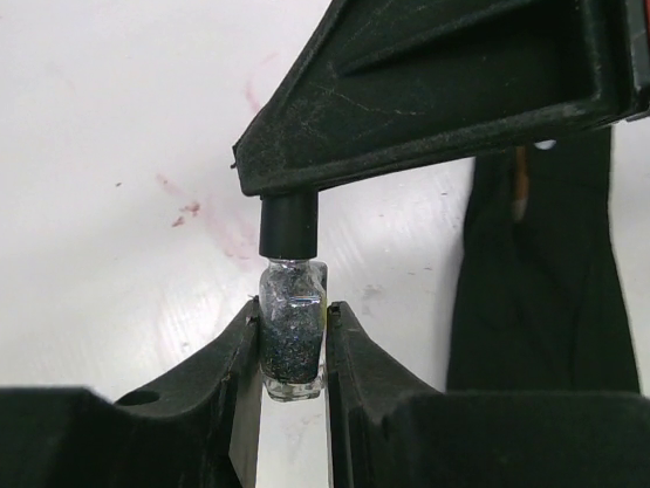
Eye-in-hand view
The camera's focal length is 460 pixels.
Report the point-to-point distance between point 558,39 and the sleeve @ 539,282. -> 9.9 in
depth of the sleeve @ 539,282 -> 12.0 in
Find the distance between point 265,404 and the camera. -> 12.7 in
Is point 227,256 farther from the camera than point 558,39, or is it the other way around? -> point 227,256
